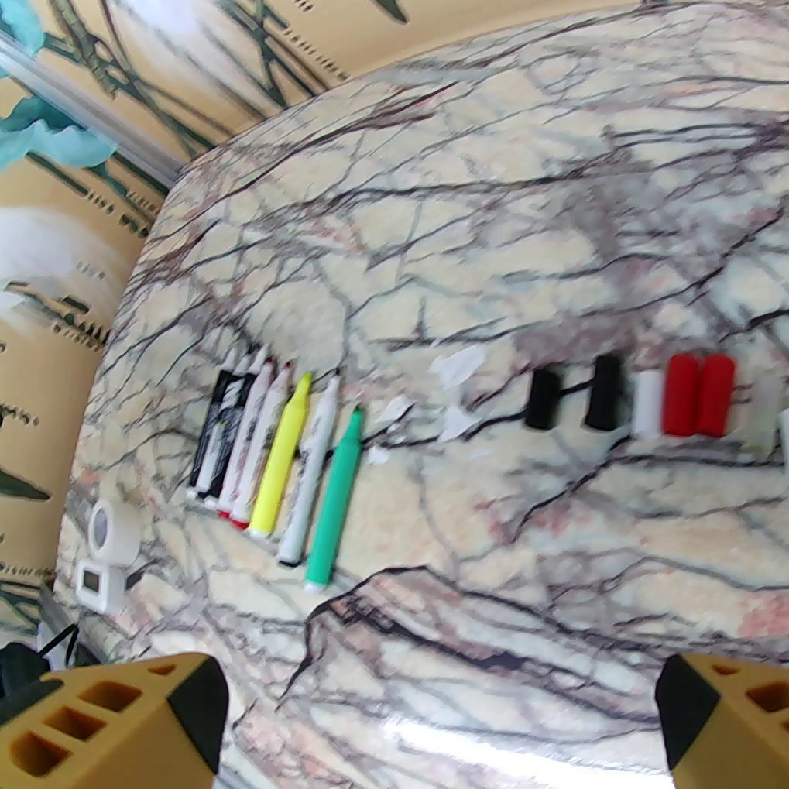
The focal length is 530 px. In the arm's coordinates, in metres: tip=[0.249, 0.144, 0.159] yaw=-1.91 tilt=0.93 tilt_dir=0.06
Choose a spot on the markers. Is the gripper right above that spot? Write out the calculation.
Markers: pixel (287, 452)
Going straight down, the gripper lands at: (613, 603)
Offset right in the picture ≈ -0.211 m
Offset up in the picture ≈ 0.100 m
Picture right, in the arm's axes = (cos(yaw), sin(yaw)) = (cos(-1.91), sin(-1.91)) = (-0.333, -0.943)
Picture up, in the arm's axes = (-sin(yaw), cos(yaw)) = (0.943, -0.333)
Move = offset right × picture right + offset up × picture up = -0.211 × (-0.333, -0.943) + 0.100 × (0.943, -0.333) = (0.165, 0.166) m
New position = tip + move = (0.249, 0.144) + (0.165, 0.166) = (0.414, 0.310) m
Distance to move = √(0.165² + 0.166²) = 0.234 m
Lined up (within 0.02 m)? 0.234 ≥ 0.02, so no
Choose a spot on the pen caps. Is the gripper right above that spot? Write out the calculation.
Pen caps: pixel (683, 394)
Going straight down, the gripper lands at: (613, 603)
Offset right in the picture ≈ 0.043 m
Offset up in the picture ≈ 0.094 m
Picture right, in the arm's axes = (cos(yaw), sin(yaw)) = (cos(-1.91), sin(-1.91)) = (-0.333, -0.943)
Picture up, in the arm's axes = (-sin(yaw), cos(yaw)) = (0.943, -0.333)
Move = offset right × picture right + offset up × picture up = 0.043 × (-0.333, -0.943) + 0.094 × (0.943, -0.333) = (0.074, -0.072) m
New position = tip + move = (0.249, 0.144) + (0.074, -0.072) = (0.323, 0.072) m
Distance to move = √(0.074² + (-0.072)²) = 0.103 m
Lined up (within 0.02 m)? 0.103 ≥ 0.02, so no
